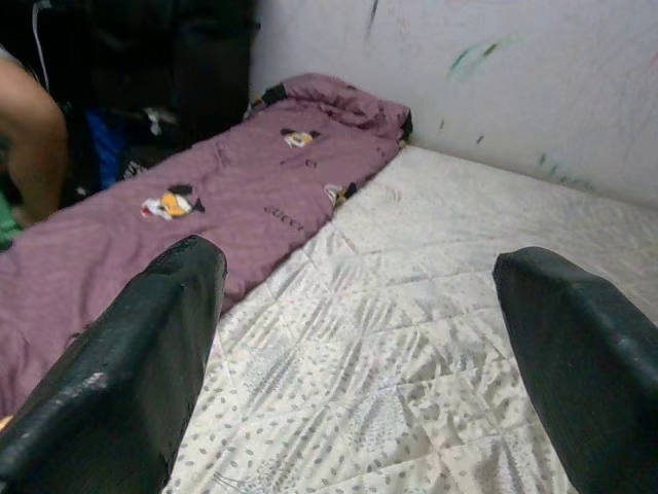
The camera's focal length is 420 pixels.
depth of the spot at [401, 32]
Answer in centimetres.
121.2 cm
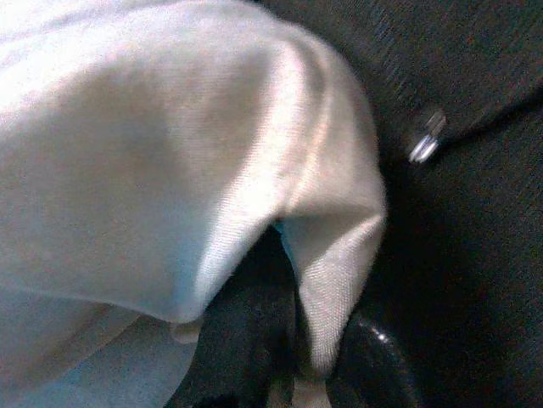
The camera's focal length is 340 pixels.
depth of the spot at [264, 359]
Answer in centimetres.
5.7 cm
